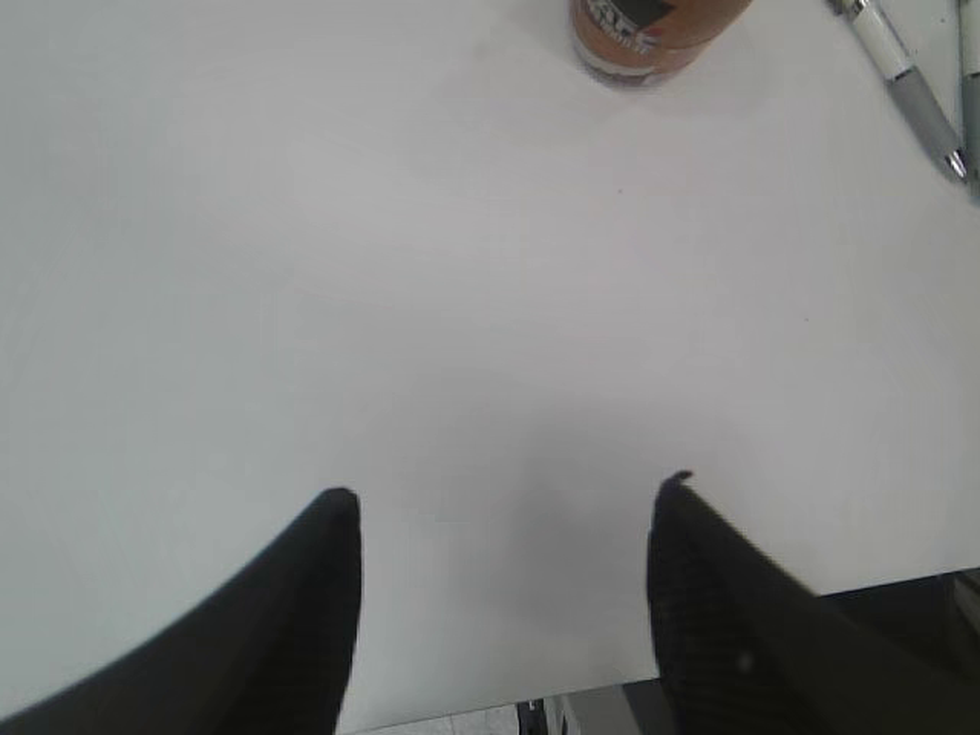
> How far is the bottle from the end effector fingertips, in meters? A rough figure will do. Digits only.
0.21
